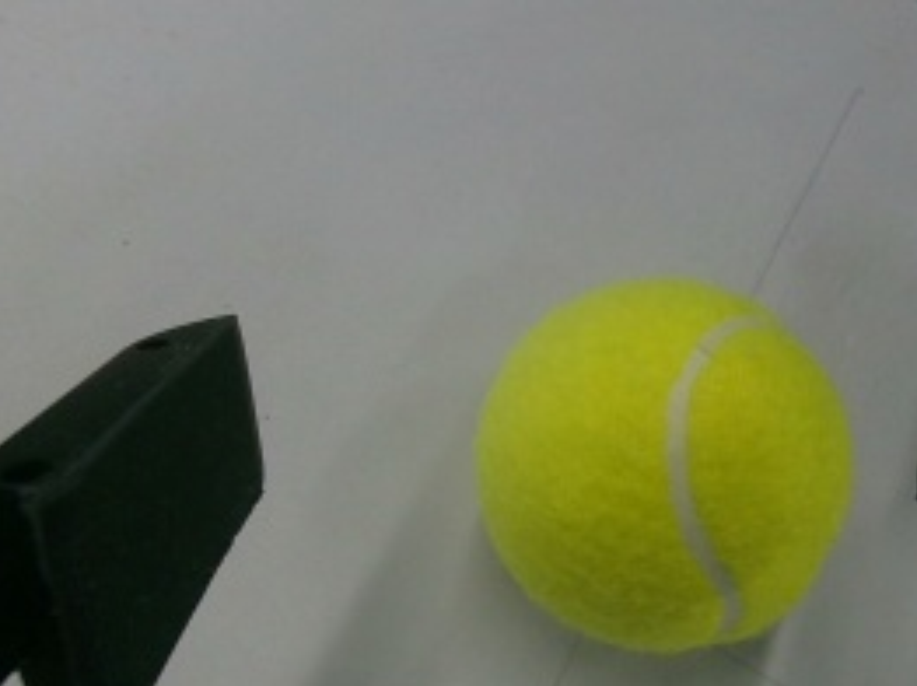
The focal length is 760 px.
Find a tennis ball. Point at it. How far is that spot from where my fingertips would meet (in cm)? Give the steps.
Where the fingertips would meet: pixel (575, 387), depth: about 10.8 cm
Tennis ball: pixel (663, 442), depth: about 10.9 cm
Ahead = object depth - fingertip depth = 10.9 - 10.8 = 0.1 cm
Right of the fingertips: about 1.3 cm
Down from the fingertips: about 0.8 cm
Distance = sqrt(ahead^2 + right^2 + down^2) = sqrt(0.1^2 + 1.3^2 + 0.8^2) = 1.5 cm
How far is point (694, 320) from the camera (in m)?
0.12
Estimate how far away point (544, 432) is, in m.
0.12
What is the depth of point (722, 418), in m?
0.11
